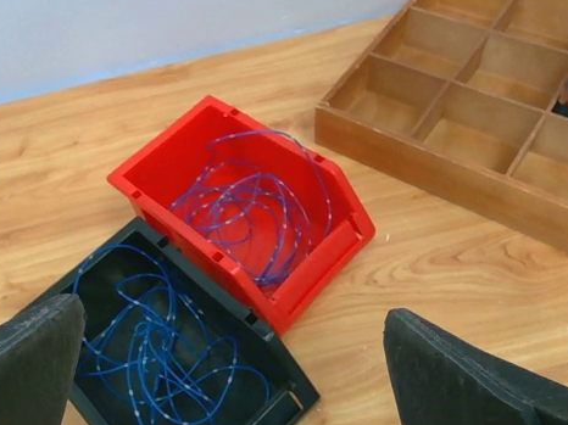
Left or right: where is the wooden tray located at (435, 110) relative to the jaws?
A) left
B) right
B
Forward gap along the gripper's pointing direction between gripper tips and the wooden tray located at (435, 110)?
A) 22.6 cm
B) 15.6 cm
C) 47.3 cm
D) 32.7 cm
D
